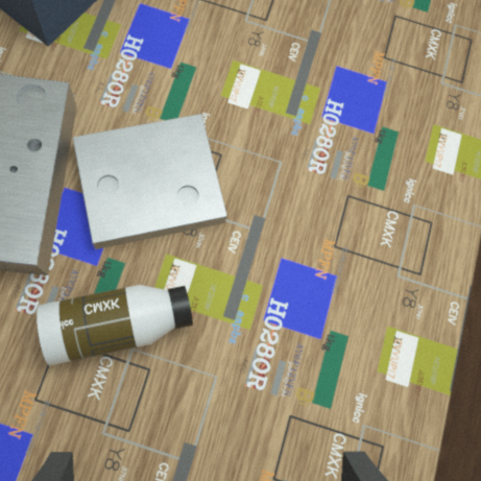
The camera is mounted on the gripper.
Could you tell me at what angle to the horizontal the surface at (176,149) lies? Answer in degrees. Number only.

0

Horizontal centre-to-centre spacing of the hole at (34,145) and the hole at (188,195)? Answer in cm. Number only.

11.8

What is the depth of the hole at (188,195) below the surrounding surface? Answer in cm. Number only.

0.4

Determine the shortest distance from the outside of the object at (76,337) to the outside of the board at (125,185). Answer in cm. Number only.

3.8

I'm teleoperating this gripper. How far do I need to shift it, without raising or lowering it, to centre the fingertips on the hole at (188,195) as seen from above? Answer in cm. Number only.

16.3

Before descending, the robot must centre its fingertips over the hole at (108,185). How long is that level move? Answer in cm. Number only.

17.9

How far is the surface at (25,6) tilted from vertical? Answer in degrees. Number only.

0

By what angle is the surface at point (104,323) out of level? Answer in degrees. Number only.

9

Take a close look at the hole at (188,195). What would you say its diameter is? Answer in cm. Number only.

1.7

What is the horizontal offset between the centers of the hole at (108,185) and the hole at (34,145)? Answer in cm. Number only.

5.8

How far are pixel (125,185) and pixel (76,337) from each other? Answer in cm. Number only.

12.3

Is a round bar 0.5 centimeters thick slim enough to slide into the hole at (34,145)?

Yes

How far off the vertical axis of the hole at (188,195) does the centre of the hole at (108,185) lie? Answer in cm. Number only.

6.2

